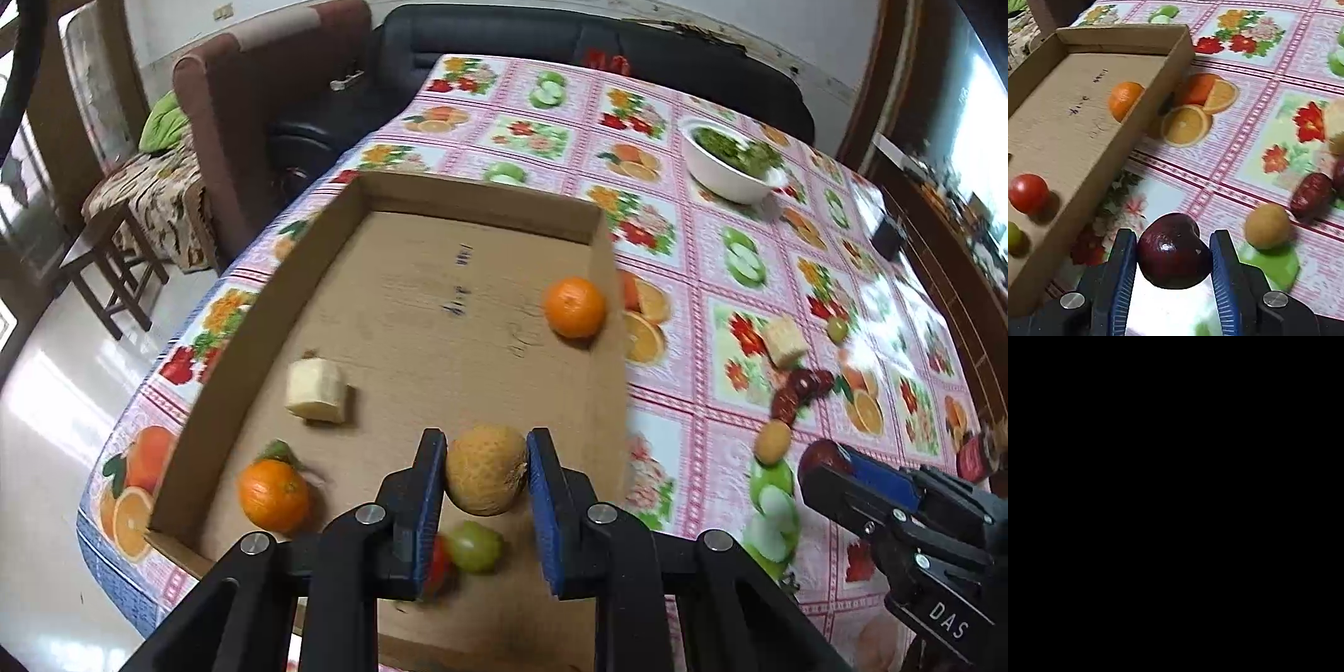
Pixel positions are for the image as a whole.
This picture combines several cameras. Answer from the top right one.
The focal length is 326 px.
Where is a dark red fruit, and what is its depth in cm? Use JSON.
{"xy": [1173, 250], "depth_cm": 11.3}
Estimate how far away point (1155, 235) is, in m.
0.119
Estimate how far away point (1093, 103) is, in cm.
31.6
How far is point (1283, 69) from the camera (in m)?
0.275
